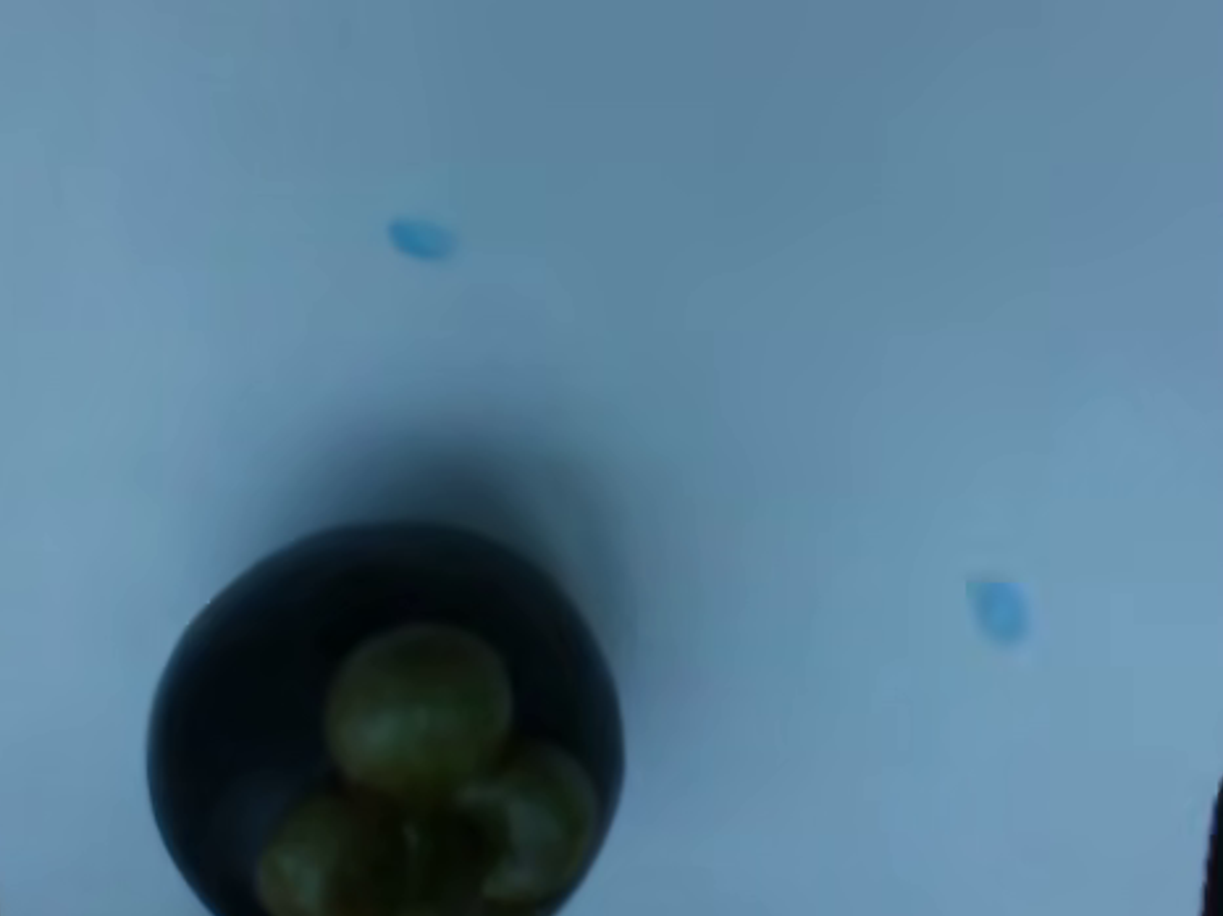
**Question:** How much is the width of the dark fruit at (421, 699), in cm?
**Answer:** About 2.2cm.

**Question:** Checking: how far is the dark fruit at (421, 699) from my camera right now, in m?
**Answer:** Approximately 0.191m.

